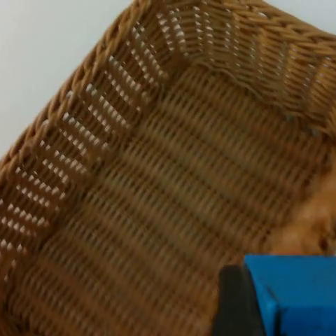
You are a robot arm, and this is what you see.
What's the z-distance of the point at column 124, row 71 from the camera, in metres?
0.307 m
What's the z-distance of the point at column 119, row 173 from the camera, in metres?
0.317 m
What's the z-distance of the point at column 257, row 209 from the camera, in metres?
0.287 m
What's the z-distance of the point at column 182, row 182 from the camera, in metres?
0.305 m
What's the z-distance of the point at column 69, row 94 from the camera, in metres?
0.289 m
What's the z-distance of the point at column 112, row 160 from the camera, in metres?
0.324 m
